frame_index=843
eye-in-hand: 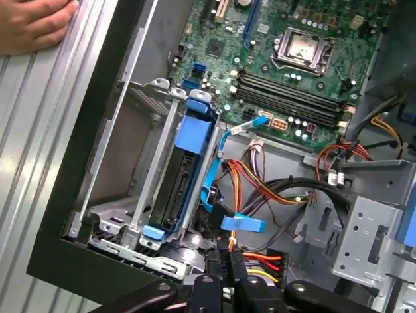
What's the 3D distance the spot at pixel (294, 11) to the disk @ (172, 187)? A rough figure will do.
Roughly 30 cm
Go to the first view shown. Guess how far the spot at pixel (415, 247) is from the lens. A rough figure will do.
Roughly 19 cm
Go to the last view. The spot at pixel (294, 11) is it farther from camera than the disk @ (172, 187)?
Yes
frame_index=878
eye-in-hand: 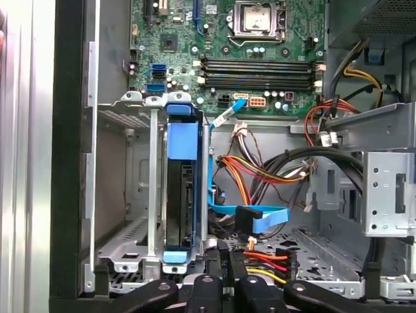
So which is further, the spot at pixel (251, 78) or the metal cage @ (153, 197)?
The spot at pixel (251, 78)
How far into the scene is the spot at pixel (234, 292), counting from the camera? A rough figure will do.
Roughly 12 cm
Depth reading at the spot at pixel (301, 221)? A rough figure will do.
Roughly 35 cm
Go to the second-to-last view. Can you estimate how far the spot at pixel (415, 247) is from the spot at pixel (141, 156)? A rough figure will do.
Roughly 31 cm
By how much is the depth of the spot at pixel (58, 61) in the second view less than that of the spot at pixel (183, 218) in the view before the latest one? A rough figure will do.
5 cm
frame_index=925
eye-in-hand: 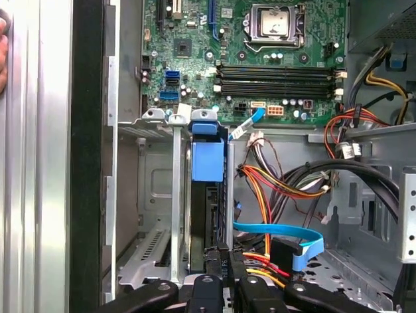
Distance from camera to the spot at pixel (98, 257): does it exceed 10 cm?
Yes
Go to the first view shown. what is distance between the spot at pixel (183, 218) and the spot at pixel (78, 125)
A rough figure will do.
Roughly 11 cm
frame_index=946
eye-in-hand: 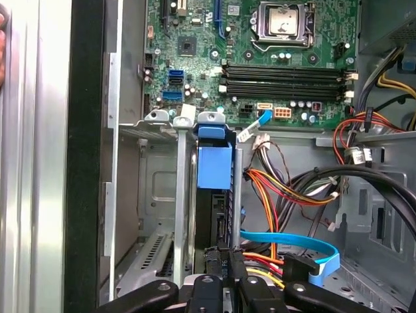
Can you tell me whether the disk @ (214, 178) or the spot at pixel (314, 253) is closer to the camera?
The disk @ (214, 178)
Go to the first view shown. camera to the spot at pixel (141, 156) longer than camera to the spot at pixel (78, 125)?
Yes
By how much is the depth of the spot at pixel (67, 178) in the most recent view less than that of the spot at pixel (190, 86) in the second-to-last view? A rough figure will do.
17 cm
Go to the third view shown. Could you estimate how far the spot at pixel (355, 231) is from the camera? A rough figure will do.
Roughly 29 cm
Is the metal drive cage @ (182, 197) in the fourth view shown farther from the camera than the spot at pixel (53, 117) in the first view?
No
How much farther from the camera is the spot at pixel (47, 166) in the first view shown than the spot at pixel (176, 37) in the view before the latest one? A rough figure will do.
6 cm
